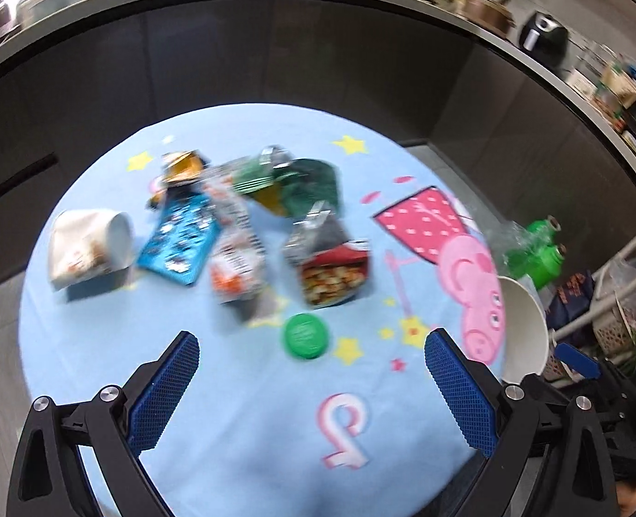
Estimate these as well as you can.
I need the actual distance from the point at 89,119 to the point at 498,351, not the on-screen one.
Taking depth into account, the point at 89,119 and the point at 498,351 are 979 millimeters apart.

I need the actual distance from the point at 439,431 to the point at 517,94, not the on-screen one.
Taking depth into account, the point at 439,431 and the point at 517,94 are 1376 millimeters apart.

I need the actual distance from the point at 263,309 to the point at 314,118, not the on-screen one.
Taking depth into account, the point at 263,309 and the point at 314,118 are 316 millimeters apart.

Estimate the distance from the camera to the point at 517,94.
In camera coordinates, the point at 517,94 has a depth of 884 millimeters.

